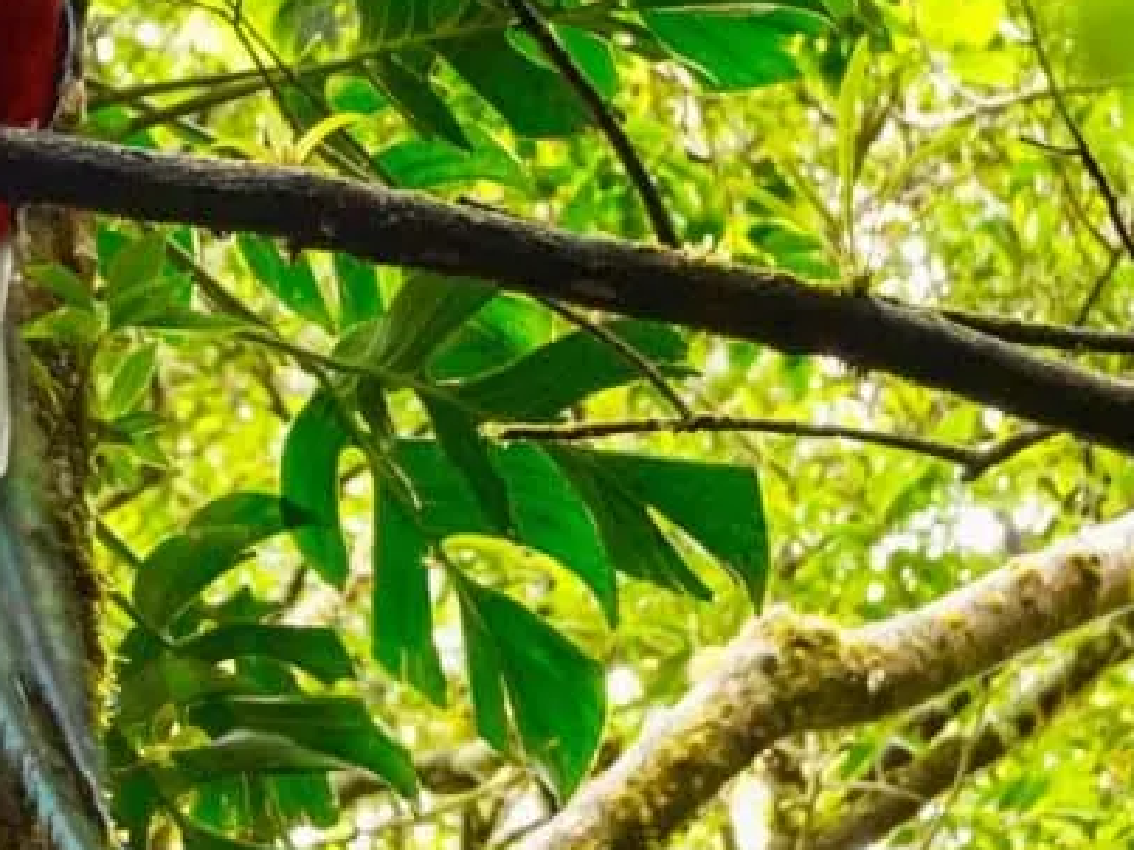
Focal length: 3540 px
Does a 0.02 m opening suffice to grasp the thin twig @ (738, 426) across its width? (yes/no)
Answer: yes
